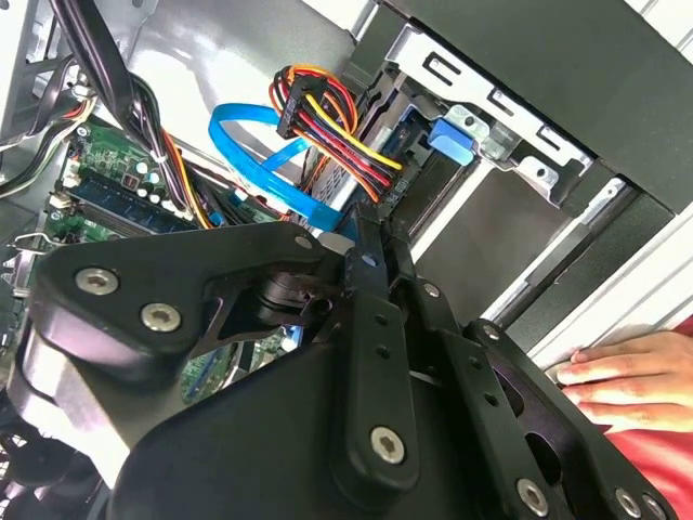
Operator: Estimate the distance between the camera and pixel 648,39. No need to be exact.
Robot: 0.13 meters
Operator: Ranking pixel 412,319 and pixel 161,281 by distance from the camera, which comes out farther?
Robot: Pixel 412,319
Operator: Less than 0.22 meters between the lens and pixel 592,314?
Robot: No
